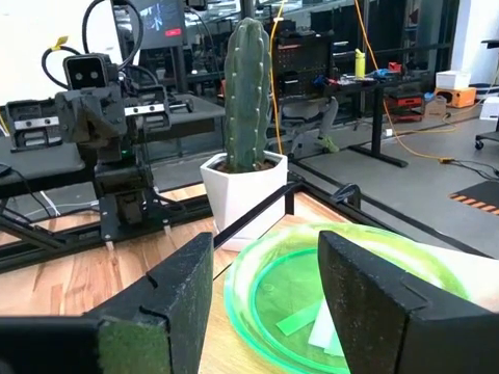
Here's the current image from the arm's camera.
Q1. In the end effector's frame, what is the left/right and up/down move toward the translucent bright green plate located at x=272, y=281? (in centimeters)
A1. 1.6cm to the right and 10.3cm down should do it.

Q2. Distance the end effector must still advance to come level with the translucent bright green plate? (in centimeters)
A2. Still 12.4cm.

